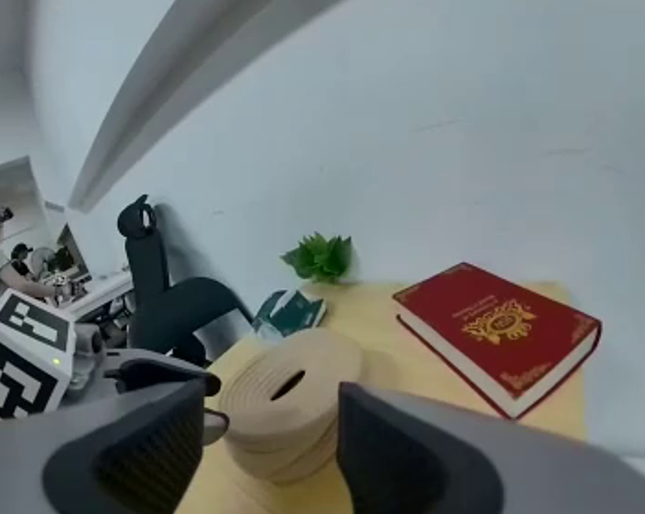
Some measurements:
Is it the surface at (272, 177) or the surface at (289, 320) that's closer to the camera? Pretty sure it's the surface at (289, 320).
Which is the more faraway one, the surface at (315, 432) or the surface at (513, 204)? The farther one is the surface at (513, 204).
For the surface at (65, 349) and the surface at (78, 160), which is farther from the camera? The surface at (78, 160) is further away.
